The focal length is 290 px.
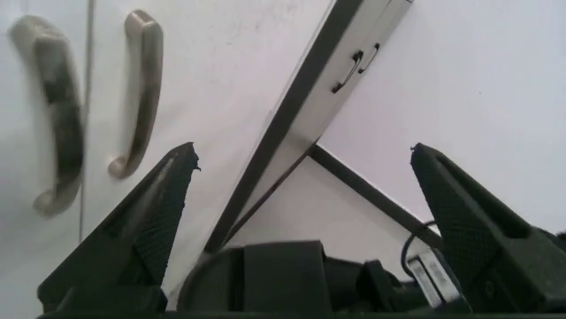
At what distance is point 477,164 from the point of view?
90.1 centimetres

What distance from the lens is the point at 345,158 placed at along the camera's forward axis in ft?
3.570
